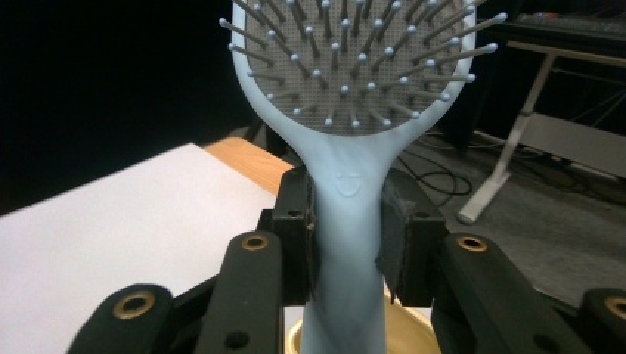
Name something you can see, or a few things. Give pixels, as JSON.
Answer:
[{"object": "handle", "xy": [347, 221]}, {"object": "brush", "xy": [350, 264]}]

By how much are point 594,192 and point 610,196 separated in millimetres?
63

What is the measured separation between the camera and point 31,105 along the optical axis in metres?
0.79

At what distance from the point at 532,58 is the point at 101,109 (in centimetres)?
184.4

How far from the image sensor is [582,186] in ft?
5.32

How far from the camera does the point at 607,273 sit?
1.19 metres

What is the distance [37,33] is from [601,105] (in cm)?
194.9

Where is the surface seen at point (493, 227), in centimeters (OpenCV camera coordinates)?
(77.2, 21.9, 135.9)

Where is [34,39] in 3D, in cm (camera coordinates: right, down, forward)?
(-66.5, -32.9, 76.4)

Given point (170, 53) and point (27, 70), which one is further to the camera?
point (170, 53)

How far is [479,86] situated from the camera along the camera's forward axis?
156.2 cm

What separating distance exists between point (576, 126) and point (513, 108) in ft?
1.37

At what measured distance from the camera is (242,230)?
0.42 meters

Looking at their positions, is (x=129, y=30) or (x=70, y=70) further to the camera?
(x=129, y=30)

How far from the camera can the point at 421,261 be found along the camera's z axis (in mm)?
76

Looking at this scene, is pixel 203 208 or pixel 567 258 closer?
pixel 203 208

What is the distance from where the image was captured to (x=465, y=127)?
5.545 feet

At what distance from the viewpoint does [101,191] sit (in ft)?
1.54
